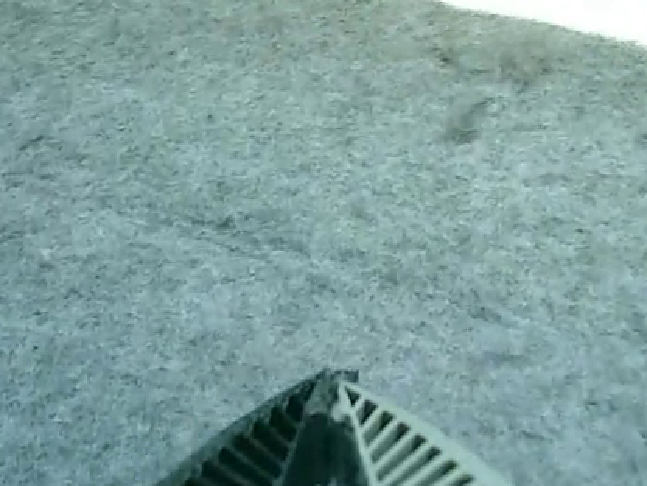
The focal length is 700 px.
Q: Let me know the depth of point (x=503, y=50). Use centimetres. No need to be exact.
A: 30 cm.
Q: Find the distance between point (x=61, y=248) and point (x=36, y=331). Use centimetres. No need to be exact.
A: 3 cm.
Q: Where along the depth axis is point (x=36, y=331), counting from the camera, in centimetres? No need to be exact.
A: 23 cm.
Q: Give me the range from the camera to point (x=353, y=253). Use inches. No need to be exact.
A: 9 in.
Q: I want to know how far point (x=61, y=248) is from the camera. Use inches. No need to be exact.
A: 10 in.
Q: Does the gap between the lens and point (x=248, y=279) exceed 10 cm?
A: Yes.
